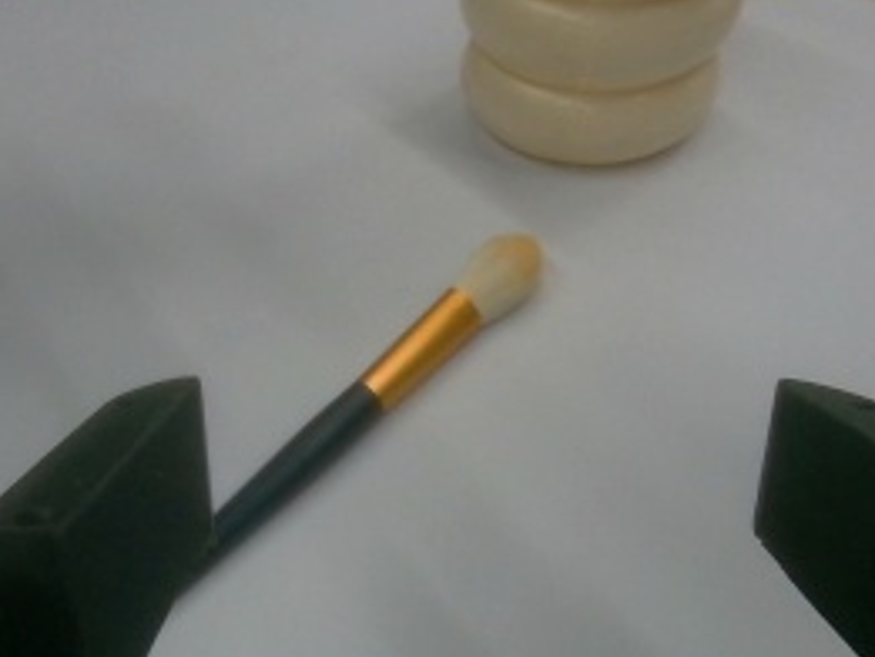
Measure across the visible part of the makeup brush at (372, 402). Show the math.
Real span ≈ 13.9 cm
Endpoints: (213, 562), (536, 239)
Span in the image = √((536 - 213)² + (562 - 239)²) = 457 px
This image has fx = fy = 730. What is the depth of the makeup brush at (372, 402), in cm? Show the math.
Distance = focal length × real span / span in the image = 730 × 13.9 / 457 = 22.2 cm
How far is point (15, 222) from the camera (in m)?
0.291
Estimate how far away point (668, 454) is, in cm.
20.6
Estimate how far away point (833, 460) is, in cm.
8.3
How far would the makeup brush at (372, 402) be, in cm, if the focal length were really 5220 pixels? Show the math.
Distance = focal length × real span / span in the image = 5220 × 13.9 / 457 = 158.8 cm
